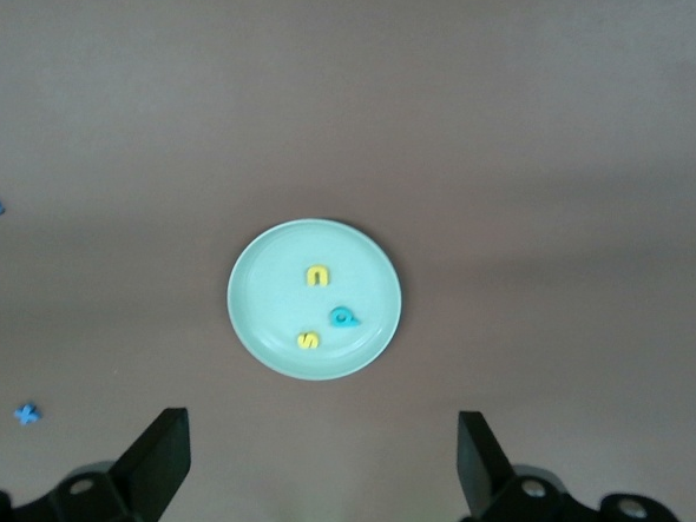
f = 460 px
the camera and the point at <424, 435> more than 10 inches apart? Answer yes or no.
yes

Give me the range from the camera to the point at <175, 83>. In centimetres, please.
47.9 centimetres

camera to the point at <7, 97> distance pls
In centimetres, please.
49.2 centimetres

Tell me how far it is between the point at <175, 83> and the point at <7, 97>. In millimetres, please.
185 millimetres

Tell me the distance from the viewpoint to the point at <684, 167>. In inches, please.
18.9 inches

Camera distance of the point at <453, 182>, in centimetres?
49.7 centimetres

